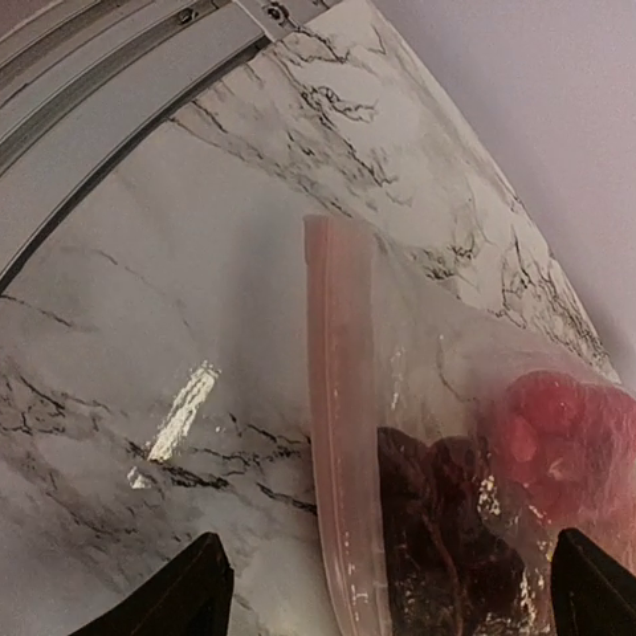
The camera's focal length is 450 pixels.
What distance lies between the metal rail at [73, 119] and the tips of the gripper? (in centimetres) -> Distance is 14.9 cm.
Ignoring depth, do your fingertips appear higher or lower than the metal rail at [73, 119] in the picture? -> The fingertips are lower in the picture.
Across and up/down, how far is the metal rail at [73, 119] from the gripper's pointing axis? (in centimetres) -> It's 9.4 cm left and 10.1 cm up.
